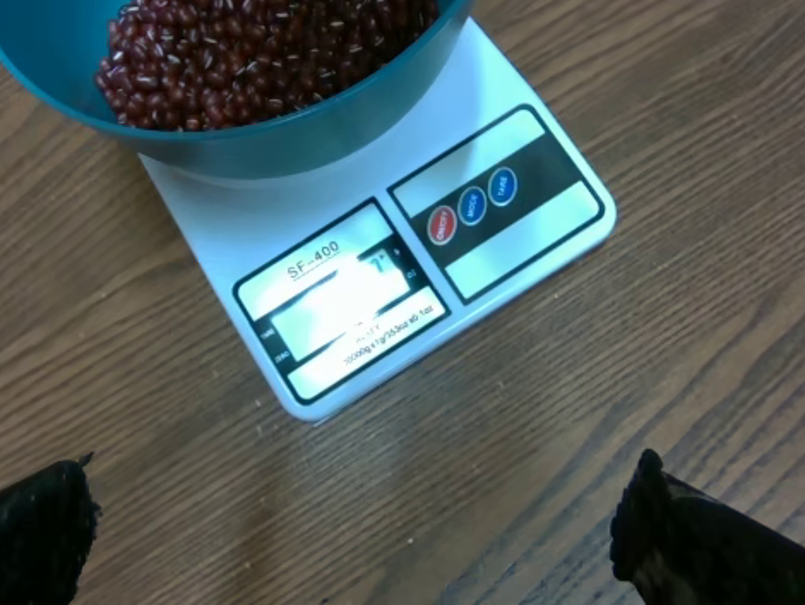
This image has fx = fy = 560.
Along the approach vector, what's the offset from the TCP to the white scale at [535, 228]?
5.3in.
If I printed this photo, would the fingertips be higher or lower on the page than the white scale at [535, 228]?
Lower.
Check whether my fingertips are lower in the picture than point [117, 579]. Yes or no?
No.
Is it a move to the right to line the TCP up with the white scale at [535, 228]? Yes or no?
Yes.
